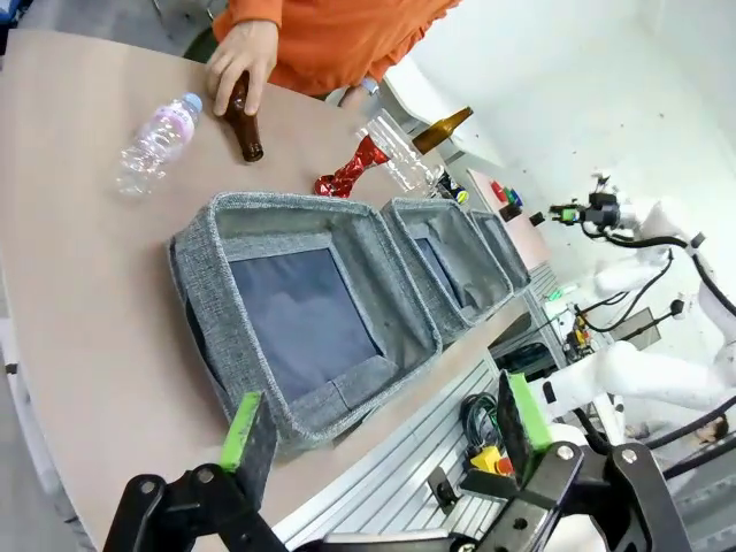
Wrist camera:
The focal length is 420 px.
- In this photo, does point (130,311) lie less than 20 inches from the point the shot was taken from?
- Yes
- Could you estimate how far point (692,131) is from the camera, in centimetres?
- I'd estimate 244 centimetres.
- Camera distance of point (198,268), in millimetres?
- 317 millimetres or so.
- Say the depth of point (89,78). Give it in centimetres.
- Looks like 36 centimetres.
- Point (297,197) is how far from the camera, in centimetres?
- About 42 centimetres.
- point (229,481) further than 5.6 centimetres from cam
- Yes
